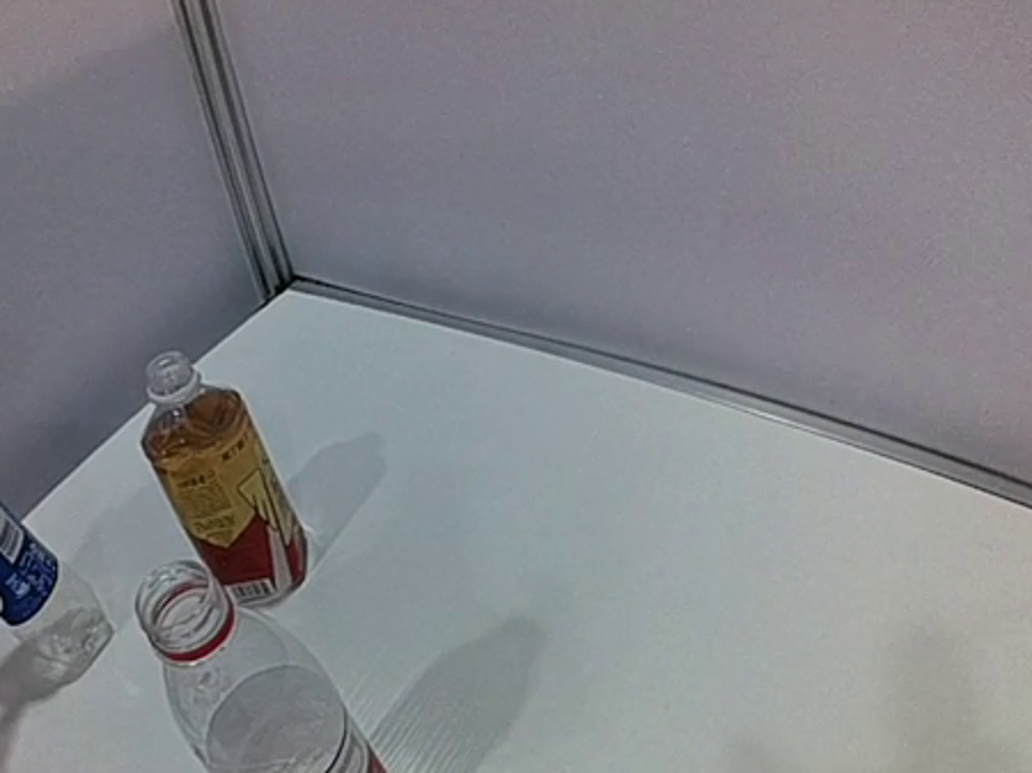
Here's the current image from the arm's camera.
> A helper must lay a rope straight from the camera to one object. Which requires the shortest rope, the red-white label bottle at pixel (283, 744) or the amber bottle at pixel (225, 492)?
the red-white label bottle
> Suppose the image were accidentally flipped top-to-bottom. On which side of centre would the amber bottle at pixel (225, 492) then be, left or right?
left
